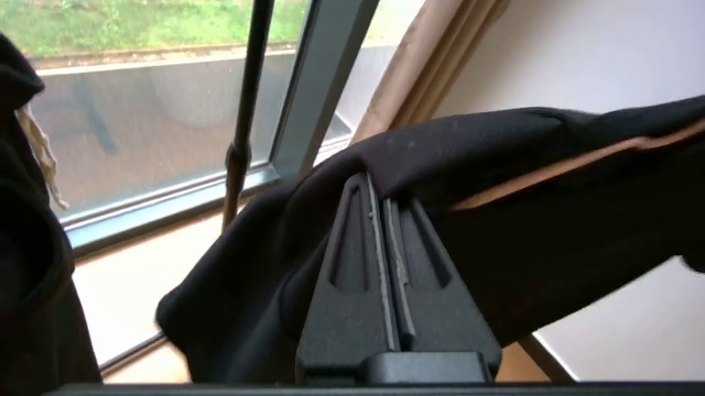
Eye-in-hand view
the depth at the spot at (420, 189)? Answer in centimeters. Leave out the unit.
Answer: 12.4
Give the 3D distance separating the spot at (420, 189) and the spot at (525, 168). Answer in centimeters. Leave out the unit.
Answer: 4.6
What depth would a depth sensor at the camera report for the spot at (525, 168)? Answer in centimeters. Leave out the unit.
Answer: 13.6
